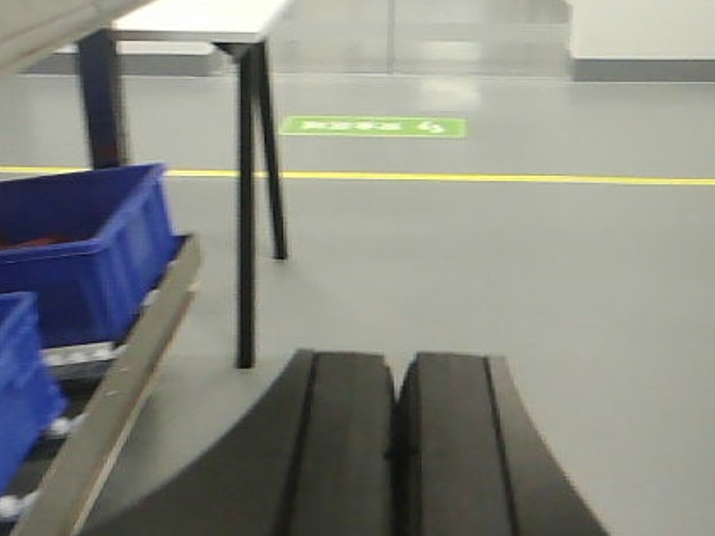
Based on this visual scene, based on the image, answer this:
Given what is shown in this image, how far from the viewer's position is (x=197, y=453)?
1.571m

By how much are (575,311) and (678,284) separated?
0.358 metres

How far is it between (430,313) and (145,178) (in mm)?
830

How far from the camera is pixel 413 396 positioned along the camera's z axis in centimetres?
11.1

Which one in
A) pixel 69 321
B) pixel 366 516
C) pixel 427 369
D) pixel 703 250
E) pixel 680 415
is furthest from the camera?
pixel 703 250

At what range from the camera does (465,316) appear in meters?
2.071

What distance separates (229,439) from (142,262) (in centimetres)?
144.2

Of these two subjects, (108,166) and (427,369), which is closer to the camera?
(427,369)

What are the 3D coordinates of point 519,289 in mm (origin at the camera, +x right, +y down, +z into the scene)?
(428, 56, 2217)

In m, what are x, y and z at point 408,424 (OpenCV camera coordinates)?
(0.006, 0.018, 0.099)

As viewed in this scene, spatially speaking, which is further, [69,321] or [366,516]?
[69,321]

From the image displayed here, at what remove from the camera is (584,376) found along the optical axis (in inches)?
71.90

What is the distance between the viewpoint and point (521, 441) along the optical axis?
106mm

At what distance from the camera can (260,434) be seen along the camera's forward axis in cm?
9.3

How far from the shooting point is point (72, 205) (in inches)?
62.73

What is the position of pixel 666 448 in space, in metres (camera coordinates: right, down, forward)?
(0.579, 0.337, 1.589)

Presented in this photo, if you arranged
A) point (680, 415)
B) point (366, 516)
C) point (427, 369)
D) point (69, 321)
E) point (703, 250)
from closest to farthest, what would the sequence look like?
point (366, 516) → point (427, 369) → point (69, 321) → point (680, 415) → point (703, 250)

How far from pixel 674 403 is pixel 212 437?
3.048 feet

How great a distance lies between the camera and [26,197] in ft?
5.329

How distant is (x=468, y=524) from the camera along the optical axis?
0.283 feet

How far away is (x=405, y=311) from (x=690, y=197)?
4.384 feet

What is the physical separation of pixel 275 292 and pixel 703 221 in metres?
1.423

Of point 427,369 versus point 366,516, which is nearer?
point 366,516
